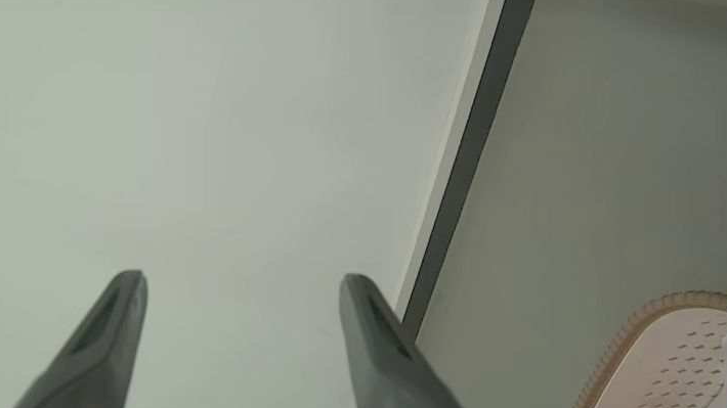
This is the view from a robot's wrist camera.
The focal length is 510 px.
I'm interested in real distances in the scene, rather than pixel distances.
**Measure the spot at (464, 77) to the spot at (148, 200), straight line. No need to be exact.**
478 mm.

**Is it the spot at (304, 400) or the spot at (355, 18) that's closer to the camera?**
The spot at (355, 18).

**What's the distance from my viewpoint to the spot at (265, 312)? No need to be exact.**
846 mm.

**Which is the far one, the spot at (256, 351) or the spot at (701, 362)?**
The spot at (256, 351).

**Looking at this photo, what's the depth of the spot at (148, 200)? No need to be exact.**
685 mm.

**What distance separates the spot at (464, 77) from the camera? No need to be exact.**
765 mm.

